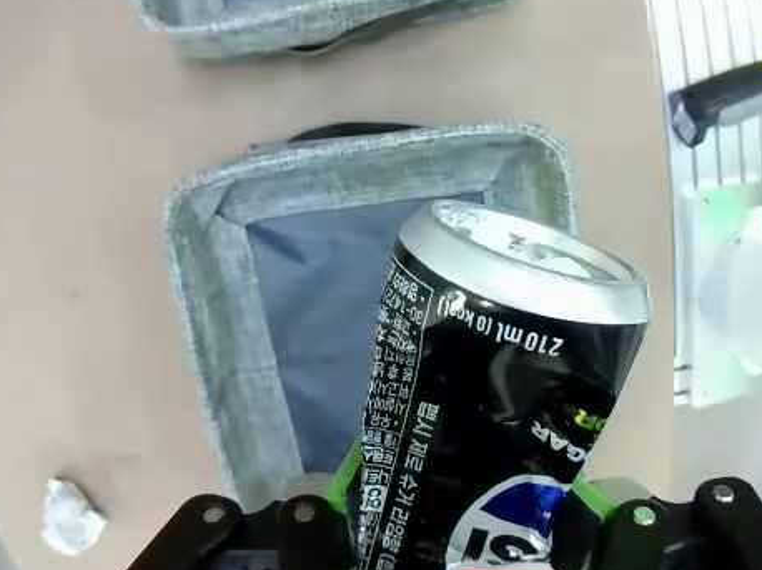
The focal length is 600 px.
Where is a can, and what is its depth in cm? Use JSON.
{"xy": [513, 324], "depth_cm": 9.6}
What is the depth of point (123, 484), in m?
0.42
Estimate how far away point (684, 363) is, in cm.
60.2
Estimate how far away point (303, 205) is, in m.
0.37
